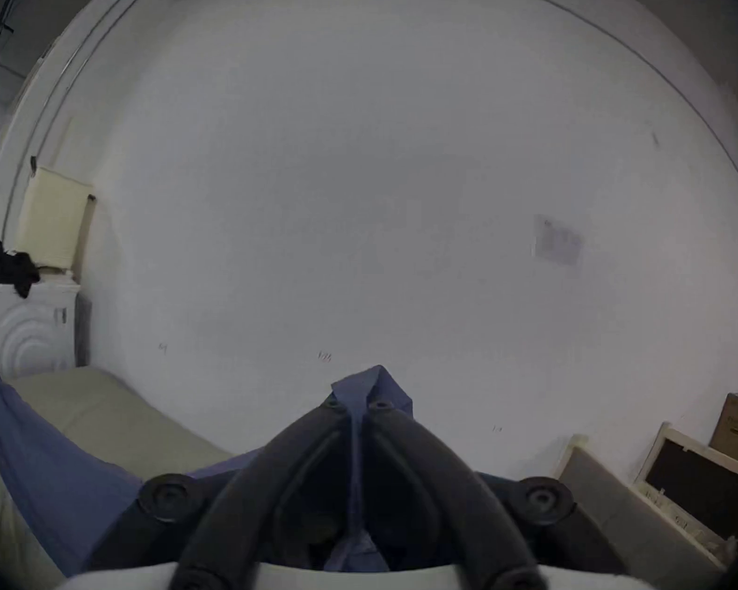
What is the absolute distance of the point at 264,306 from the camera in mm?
794

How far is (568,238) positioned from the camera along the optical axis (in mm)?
729

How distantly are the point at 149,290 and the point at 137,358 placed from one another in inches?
12.26

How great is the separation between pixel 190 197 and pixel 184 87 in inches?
27.23

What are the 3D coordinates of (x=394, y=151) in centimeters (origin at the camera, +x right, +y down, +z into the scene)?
(8.2, -45.5, 76.1)

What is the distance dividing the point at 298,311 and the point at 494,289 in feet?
1.967

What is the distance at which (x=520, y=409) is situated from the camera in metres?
0.748

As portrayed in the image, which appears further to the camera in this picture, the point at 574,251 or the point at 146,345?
the point at 146,345

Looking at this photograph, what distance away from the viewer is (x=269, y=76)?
0.782m

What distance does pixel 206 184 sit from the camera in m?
0.807

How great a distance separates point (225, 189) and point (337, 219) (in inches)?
17.19

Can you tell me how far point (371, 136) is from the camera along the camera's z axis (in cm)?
76.4

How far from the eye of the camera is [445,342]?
76.2cm

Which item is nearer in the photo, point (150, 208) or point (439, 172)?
point (439, 172)

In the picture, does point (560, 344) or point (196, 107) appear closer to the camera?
point (560, 344)

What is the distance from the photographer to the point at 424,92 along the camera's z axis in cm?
74.5

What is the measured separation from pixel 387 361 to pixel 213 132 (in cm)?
107.5

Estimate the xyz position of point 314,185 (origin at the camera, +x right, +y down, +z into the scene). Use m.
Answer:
(-0.170, -0.343, 0.780)

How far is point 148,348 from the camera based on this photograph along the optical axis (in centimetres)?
82.8

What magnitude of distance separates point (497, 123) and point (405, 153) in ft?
1.211

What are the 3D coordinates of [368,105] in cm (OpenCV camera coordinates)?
(0.3, -65.0, 76.1)
